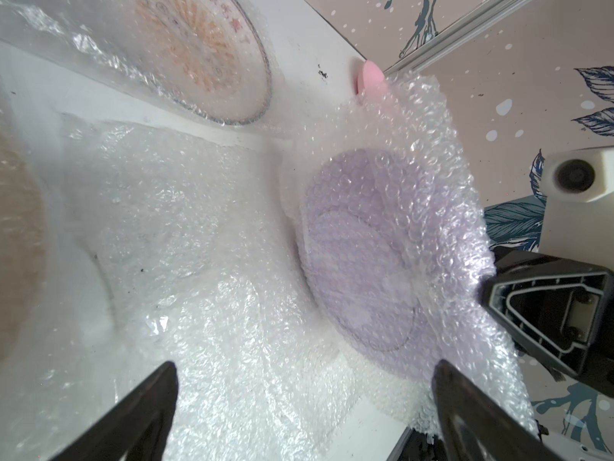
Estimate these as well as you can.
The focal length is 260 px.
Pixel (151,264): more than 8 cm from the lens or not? yes
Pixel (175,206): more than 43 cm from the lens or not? no
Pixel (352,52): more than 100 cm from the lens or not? no
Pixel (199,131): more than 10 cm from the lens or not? yes
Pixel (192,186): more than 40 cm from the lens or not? no
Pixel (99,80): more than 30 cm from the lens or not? no
